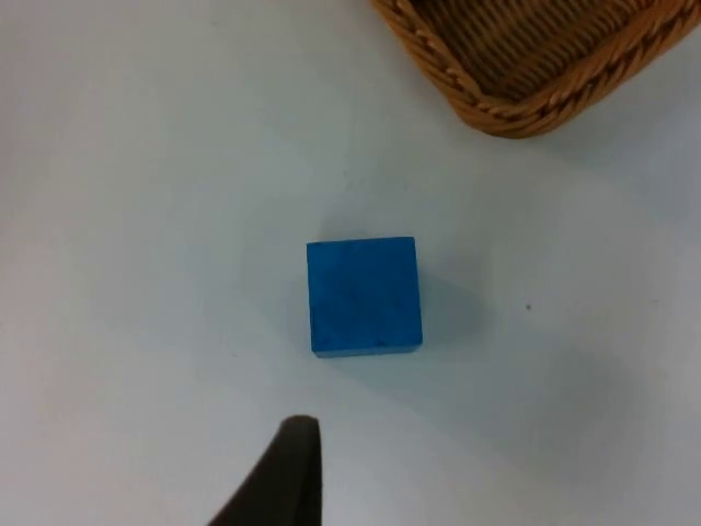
The basket at column 517, row 65 stays put; if you carried the blue block at column 364, row 279 there, would you move it right or left across the image?
=> right
Does the blue block at column 364, row 279 measure more than 3 cm in width?
=> yes
The direction from the blue block at column 364, row 279 to the basket at column 517, row 65 in the image: down or up?
=> up
